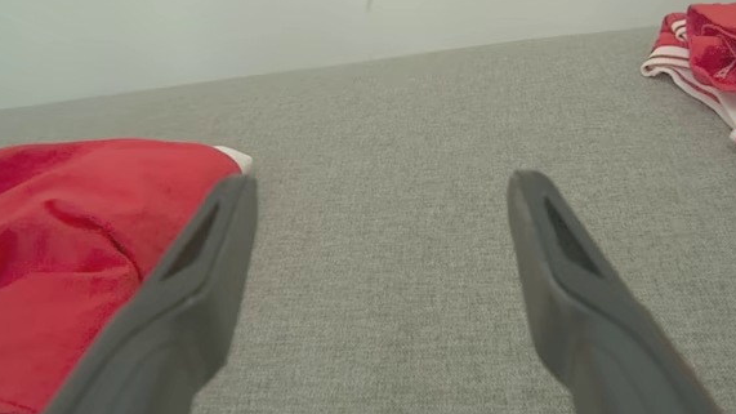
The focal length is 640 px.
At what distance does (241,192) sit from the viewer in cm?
10.5

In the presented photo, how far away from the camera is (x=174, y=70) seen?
681 millimetres

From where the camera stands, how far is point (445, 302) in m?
0.236

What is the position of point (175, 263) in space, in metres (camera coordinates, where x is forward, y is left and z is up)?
(0.092, 0.027, -0.008)

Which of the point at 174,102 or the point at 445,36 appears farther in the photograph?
the point at 445,36

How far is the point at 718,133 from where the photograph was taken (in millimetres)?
286

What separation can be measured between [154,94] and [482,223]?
12.25 inches

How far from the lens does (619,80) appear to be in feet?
1.156

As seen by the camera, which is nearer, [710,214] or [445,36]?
[710,214]

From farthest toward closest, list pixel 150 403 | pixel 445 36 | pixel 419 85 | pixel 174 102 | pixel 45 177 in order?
pixel 445 36 → pixel 174 102 → pixel 419 85 → pixel 45 177 → pixel 150 403

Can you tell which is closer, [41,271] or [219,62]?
[41,271]

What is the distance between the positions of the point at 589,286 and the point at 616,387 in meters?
0.016

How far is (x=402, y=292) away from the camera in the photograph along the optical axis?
24.4 centimetres

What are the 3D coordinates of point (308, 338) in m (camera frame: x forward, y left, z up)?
(0.235, 0.021, -0.048)

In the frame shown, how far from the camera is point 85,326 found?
0.727ft

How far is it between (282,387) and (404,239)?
8.0 centimetres

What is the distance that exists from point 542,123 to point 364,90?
0.424 feet

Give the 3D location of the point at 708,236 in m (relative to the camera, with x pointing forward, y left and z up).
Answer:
(0.235, -0.131, -0.011)

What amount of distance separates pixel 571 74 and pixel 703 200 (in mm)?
144

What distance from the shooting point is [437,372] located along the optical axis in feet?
0.701

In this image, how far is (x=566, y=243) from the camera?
92mm

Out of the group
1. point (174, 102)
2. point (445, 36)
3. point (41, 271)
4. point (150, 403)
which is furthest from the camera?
point (445, 36)

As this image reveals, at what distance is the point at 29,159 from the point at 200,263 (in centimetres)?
25.7
